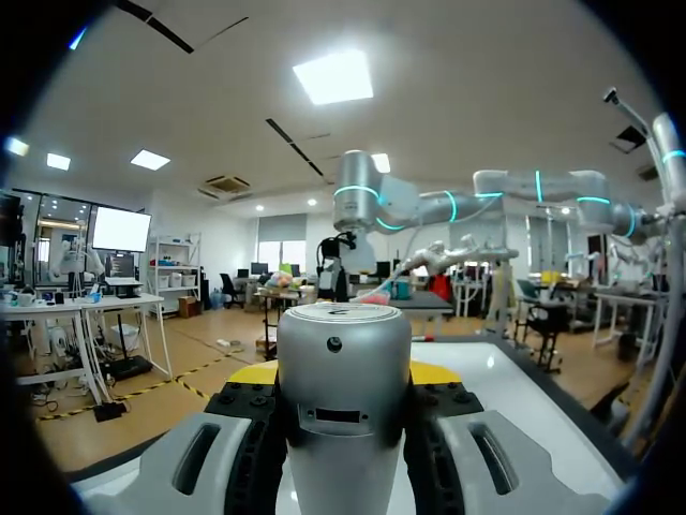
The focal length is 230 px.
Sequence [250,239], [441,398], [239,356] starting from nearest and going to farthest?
[441,398], [239,356], [250,239]

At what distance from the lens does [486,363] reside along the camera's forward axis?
1.609 ft

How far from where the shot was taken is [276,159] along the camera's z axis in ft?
9.83

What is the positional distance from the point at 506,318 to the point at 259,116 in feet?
11.03

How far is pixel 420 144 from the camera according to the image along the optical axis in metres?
2.57

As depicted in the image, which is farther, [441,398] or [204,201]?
[204,201]

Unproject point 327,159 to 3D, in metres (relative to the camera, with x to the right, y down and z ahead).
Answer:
(-0.311, -1.580, 3.122)

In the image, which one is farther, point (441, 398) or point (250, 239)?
point (250, 239)

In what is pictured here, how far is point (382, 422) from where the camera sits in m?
0.07

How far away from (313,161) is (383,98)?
1.66 metres

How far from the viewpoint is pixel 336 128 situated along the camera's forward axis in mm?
2303

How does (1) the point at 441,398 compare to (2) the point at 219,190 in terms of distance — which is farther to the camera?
(2) the point at 219,190

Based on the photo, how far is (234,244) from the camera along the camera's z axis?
17.211ft

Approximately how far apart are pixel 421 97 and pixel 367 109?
1.945 ft

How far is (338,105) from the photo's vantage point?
188.6 cm

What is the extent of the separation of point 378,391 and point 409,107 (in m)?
2.52

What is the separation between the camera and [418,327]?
2.93m

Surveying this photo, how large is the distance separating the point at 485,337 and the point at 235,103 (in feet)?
8.77

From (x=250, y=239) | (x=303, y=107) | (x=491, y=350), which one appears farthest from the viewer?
(x=250, y=239)

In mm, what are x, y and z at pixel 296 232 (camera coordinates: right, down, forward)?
(-1250, -794, 5335)

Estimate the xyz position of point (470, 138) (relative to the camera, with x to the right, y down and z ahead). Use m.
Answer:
(1.521, -1.580, 2.221)

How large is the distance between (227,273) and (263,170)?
9.674ft

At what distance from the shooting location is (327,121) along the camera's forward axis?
2.18 metres
